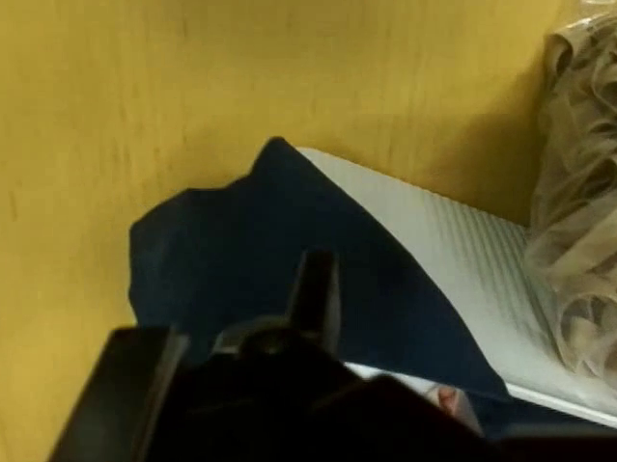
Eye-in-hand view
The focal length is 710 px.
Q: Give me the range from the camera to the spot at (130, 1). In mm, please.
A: Looks like 377 mm.
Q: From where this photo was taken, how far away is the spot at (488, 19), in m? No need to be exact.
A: Roughly 0.36 m.
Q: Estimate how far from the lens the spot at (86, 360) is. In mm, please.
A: The camera is 516 mm from the spot at (86, 360).
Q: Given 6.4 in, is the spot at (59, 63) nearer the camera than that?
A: no
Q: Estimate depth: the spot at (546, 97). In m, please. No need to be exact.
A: Roughly 0.37 m from the viewpoint.
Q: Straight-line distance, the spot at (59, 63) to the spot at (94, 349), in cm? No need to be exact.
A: Looks like 20 cm.
